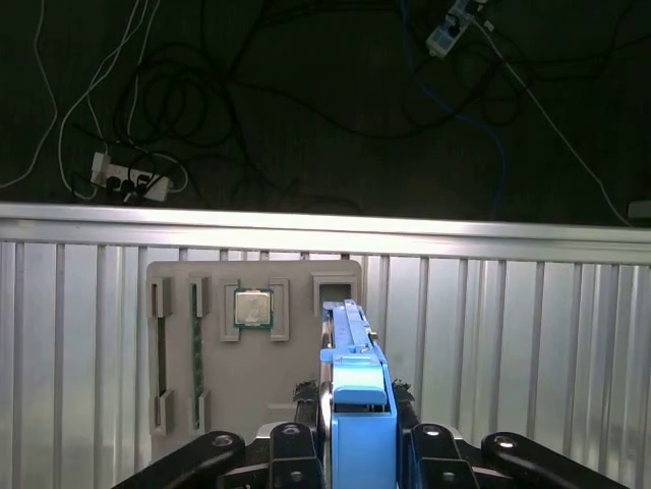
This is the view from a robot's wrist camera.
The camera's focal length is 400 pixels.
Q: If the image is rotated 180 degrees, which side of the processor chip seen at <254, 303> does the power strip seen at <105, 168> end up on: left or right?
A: right
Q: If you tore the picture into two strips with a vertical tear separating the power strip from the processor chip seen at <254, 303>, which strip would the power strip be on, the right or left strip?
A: left
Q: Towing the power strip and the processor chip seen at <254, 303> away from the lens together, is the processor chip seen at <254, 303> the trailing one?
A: yes
